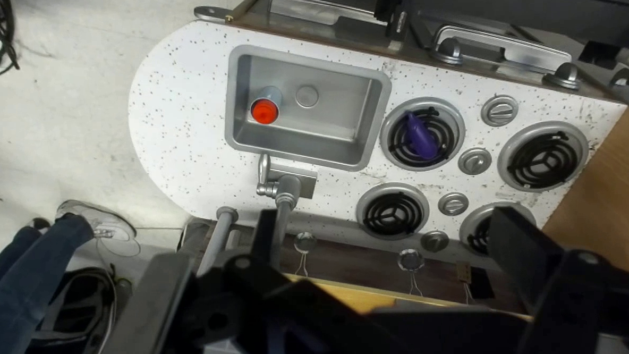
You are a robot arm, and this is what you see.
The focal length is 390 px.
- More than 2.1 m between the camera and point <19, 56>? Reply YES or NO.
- NO
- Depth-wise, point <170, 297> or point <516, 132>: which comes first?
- Point <170, 297>
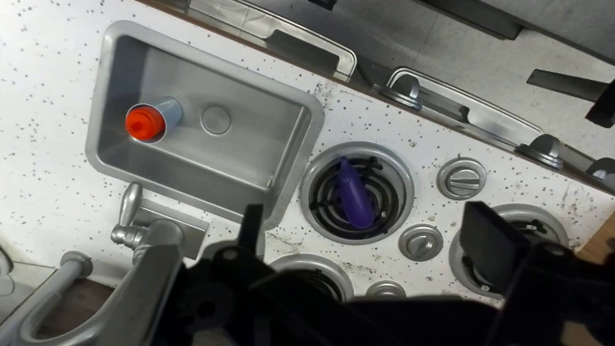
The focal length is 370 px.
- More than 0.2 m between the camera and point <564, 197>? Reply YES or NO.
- YES
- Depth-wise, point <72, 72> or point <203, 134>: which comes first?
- Point <72, 72>
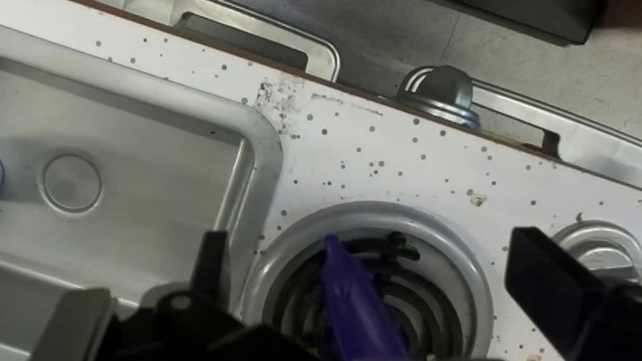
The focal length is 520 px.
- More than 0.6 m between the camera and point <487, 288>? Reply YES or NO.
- NO
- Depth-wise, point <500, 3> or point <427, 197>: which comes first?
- Point <427, 197>
